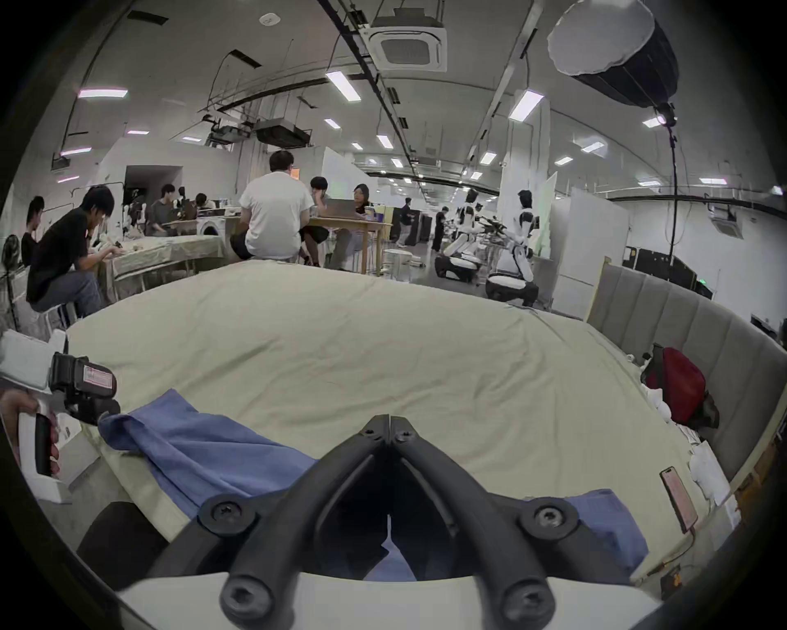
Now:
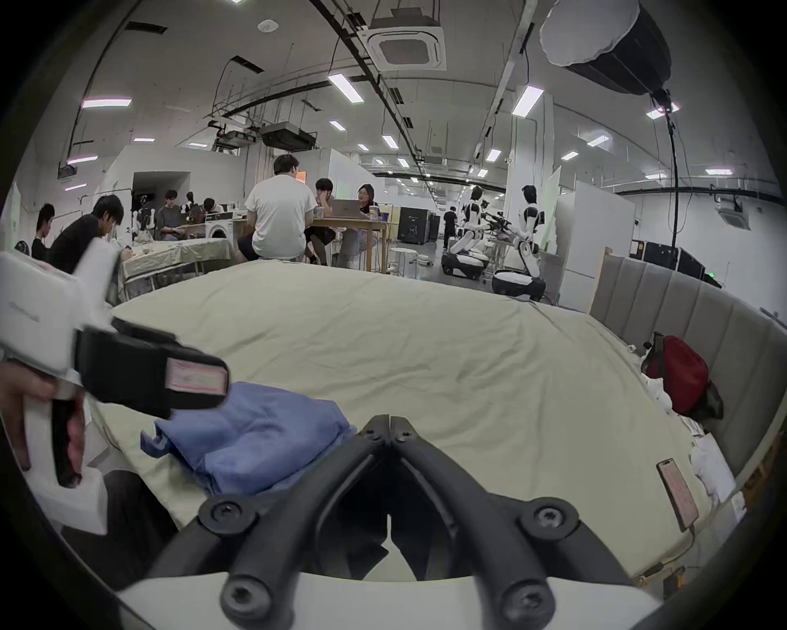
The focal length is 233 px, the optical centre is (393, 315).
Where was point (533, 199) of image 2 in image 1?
[528, 204]
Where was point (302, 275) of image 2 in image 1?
[299, 278]
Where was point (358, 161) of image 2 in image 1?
[351, 160]
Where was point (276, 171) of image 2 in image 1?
[272, 168]
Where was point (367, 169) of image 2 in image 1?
[361, 168]
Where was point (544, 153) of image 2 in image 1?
[539, 158]
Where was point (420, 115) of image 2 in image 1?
[416, 116]
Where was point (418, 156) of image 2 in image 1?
[412, 157]
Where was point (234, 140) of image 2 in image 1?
[228, 135]
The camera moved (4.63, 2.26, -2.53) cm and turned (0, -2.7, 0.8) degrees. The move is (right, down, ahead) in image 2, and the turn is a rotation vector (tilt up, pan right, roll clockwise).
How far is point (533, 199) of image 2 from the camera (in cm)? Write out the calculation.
In image 1: (528, 204)
Lens distortion: too large to triangulate
Estimated depth ≈ 239.2 cm
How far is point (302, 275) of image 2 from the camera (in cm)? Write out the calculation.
In image 1: (299, 278)
Lens distortion: small
Without the rotation = (299, 278) rotated by (0, 2.7, -0.8) degrees = (311, 280)
Parallax in x = 311 − 302 = 9 px, too small to triangulate
Estimated depth ≈ 101.4 cm
